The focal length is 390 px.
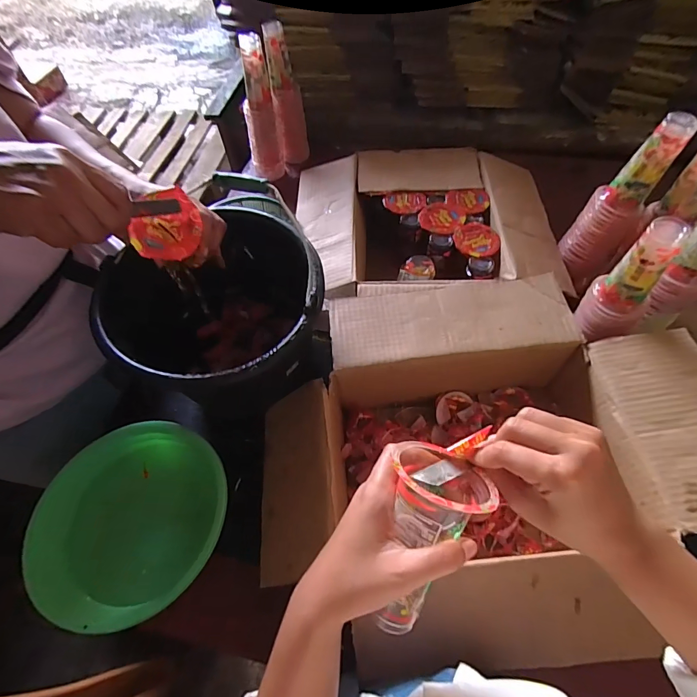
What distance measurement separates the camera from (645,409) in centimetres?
45.5

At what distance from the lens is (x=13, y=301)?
453 millimetres

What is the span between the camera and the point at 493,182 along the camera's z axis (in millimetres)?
712

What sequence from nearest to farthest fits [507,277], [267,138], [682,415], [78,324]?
1. [682,415]
2. [78,324]
3. [507,277]
4. [267,138]

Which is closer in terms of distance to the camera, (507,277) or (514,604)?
(514,604)

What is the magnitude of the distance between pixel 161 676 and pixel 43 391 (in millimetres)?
881

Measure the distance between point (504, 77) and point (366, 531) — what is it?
3.371ft

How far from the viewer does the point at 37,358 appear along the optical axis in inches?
19.47

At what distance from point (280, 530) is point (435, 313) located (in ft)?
1.129

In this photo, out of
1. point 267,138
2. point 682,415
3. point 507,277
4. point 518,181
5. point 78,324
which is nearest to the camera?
point 682,415

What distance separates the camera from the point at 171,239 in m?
0.421

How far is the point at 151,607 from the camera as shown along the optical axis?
42.0cm

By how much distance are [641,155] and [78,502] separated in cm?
87.5

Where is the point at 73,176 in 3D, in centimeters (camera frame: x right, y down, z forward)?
(-20.0, -12.5, 28.7)

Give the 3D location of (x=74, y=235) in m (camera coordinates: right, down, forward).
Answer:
(-0.209, -0.086, 0.301)

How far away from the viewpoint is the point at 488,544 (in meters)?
0.487

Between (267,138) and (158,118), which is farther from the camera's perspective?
(158,118)

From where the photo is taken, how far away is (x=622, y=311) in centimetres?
52.7

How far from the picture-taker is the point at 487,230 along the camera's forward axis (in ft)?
2.130

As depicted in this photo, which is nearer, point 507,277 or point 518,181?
point 507,277

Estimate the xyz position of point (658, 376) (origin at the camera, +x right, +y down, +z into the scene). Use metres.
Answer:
(0.370, 0.034, 0.469)

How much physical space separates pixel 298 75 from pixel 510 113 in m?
0.512

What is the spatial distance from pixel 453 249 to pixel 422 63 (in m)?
0.540
